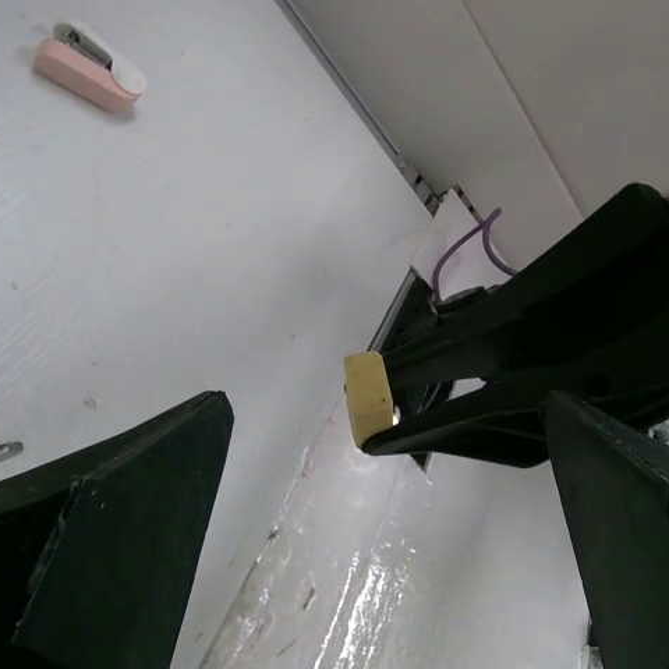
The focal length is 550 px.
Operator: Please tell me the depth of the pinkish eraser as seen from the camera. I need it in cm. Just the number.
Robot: 37.8
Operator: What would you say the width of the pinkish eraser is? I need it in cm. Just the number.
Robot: 4.3
